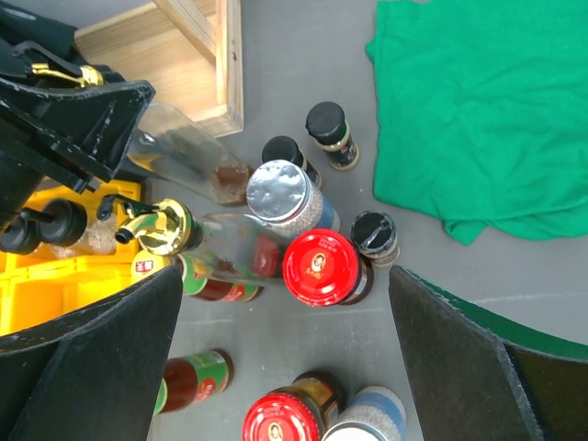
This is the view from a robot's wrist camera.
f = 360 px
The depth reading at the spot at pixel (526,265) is 0.373 m.
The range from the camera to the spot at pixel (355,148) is 0.436 m.
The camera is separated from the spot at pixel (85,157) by 0.248 m.
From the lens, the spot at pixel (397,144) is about 0.432 m away.
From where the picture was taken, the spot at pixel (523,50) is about 0.408 m away.
